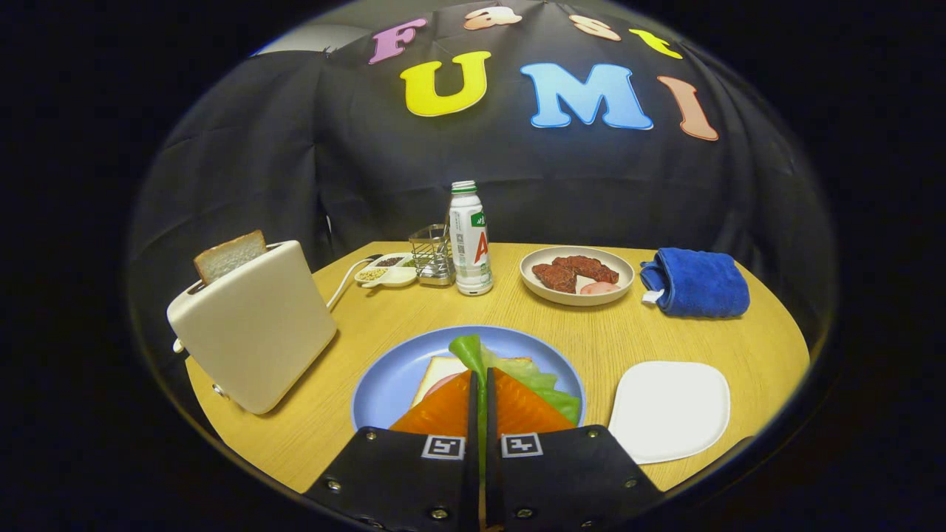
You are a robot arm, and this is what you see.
the bottle how wide
I need it in cm. Answer: Approximately 6.0 cm.
Which one is closer up, the bread slice located at (445, 366) or the bottle? Answer: I'd say the bread slice.
